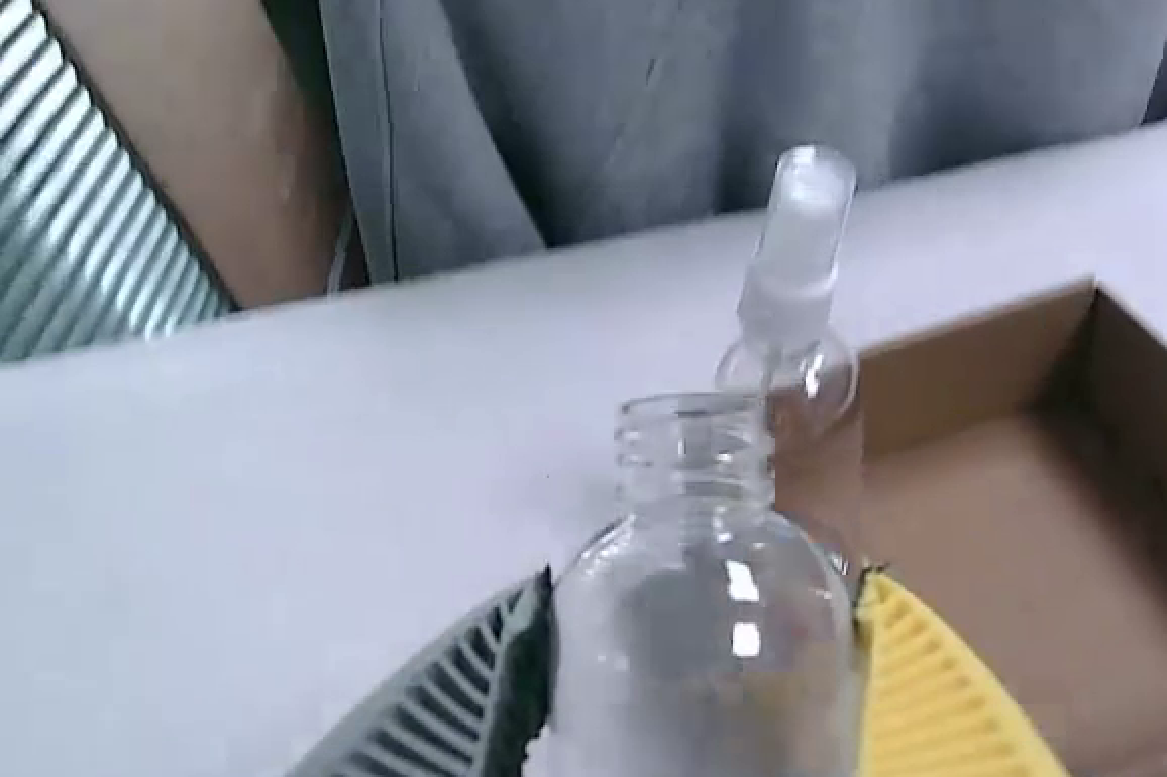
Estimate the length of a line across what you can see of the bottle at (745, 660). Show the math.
Real span ≈ 3.9 cm
Opposite edges: (558, 660), (855, 660)
Span in pixels = 855 - 558 = 297 px
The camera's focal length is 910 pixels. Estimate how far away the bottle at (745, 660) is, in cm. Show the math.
Distance = focal length × real span / span in pixels = 910 × 3.9 / 297 = 11.9 cm
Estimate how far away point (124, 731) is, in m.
0.354
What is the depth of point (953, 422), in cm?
37.0
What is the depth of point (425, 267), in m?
0.549
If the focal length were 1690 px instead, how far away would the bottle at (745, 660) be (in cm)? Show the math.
Distance = focal length × real span / span in pixels = 1690 × 3.9 / 297 = 22.2 cm
